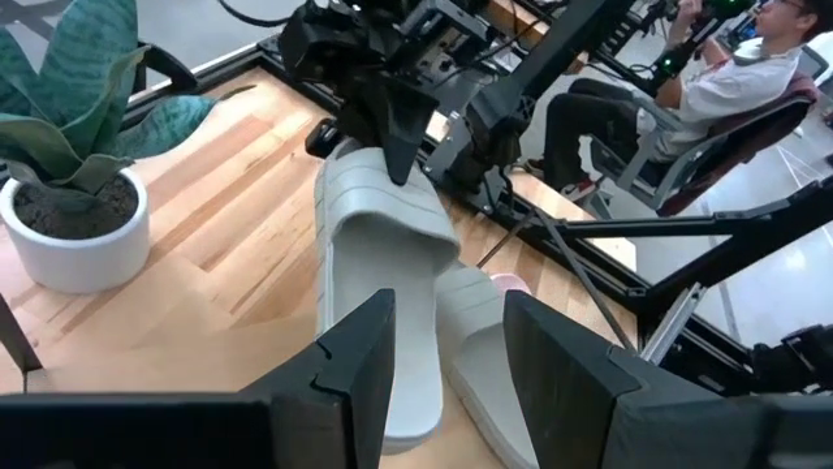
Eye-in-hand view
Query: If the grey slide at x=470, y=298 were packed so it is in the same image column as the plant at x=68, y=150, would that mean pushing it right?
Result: no
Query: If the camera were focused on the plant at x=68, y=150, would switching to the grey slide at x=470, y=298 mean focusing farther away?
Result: yes
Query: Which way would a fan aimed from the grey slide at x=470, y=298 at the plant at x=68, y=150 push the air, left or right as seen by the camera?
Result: left
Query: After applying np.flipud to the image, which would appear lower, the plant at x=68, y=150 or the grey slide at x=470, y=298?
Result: the plant
